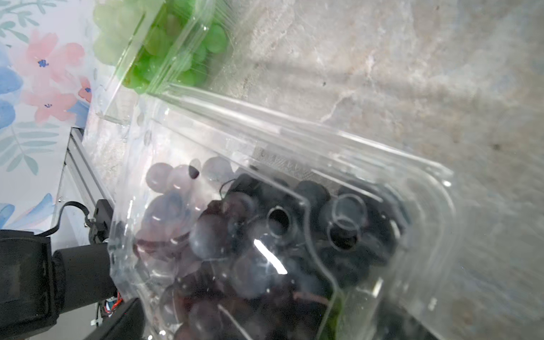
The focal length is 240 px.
How far from the camera would you say the spot at pixel x=28, y=41 is, in inches? Return JSON. -> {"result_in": 15.3}
i need the depth for the spot at pixel x=45, y=113
Report lengths in inches. Return JSON. -> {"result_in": 17.2}
depth of the spot at pixel x=182, y=79
Report lengths in inches. Return JSON. -> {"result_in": 8.6}
Estimate how far the spot at pixel x=21, y=19 lies from the spot at pixel x=182, y=79 in the physical scene. Report lengths in inches. Return JSON. -> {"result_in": 14.7}
I'm wondering how far the spot at pixel x=28, y=41 is from the spot at pixel x=45, y=113. Report lengths in inches. Return JSON. -> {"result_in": 4.4}
distance from camera to the spot at pixel x=21, y=19, in inches? Return JSON. -> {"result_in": 14.6}
